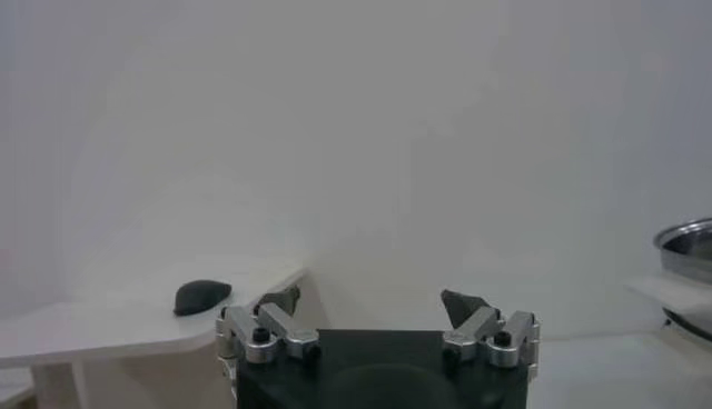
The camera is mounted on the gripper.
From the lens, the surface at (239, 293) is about 60.5 cm away.
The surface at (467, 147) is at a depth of 65.2 cm.
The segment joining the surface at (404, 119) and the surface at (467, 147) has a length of 12.4 cm.
